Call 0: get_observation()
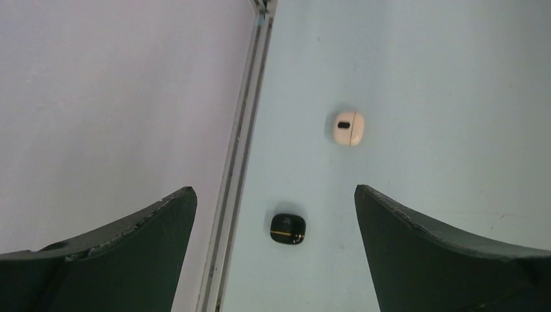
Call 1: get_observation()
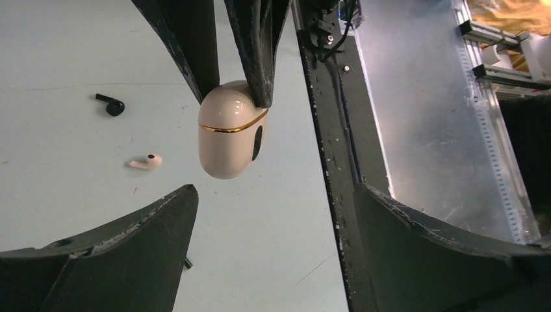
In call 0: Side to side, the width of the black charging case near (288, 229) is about 52 millimetres.
